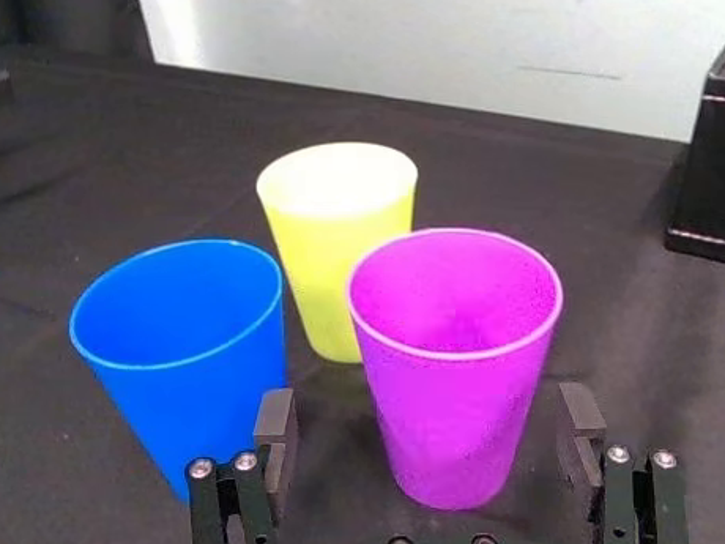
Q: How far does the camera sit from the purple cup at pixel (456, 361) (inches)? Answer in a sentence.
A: Along the camera's viewing axis, the purple cup at pixel (456, 361) is 6.2 in out.
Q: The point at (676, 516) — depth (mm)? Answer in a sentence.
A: The estimated depth of the point at (676, 516) from the camera is 141 mm.
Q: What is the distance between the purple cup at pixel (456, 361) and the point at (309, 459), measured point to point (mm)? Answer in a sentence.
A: A string stretched from the purple cup at pixel (456, 361) to the point at (309, 459) would measure 102 mm.
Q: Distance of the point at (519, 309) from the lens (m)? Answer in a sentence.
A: Looking through the camera, the point at (519, 309) is about 0.206 m away.
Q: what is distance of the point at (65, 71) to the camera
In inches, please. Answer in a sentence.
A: The distance between the lens and the point at (65, 71) is 27.5 in.
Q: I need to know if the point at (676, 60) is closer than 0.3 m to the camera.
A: nope
